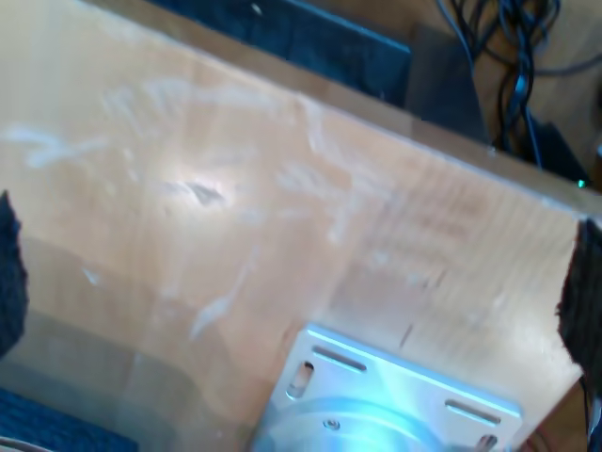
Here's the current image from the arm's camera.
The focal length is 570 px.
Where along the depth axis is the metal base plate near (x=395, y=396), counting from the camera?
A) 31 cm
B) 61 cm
A) 31 cm
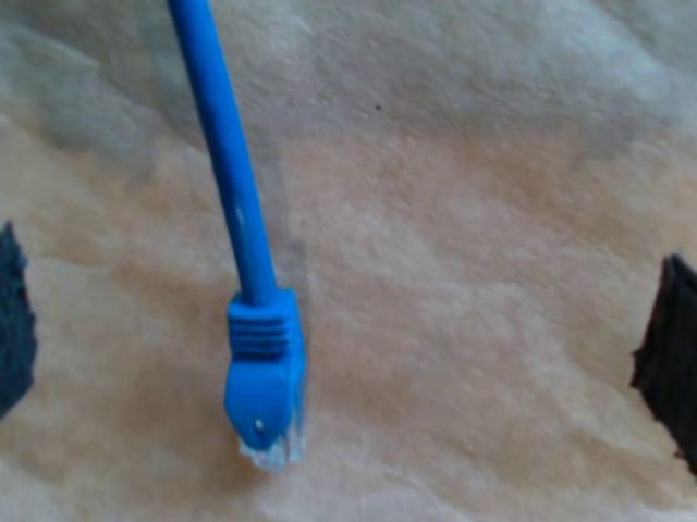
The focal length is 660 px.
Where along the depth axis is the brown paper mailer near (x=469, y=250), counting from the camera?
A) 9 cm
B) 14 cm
B) 14 cm
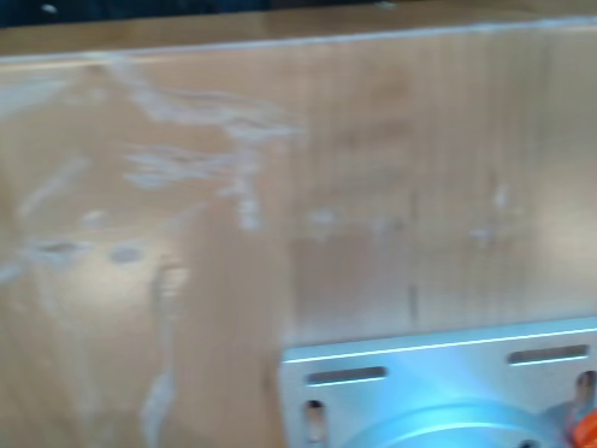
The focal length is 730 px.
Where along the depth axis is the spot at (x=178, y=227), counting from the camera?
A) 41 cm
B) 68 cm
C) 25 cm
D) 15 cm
C) 25 cm
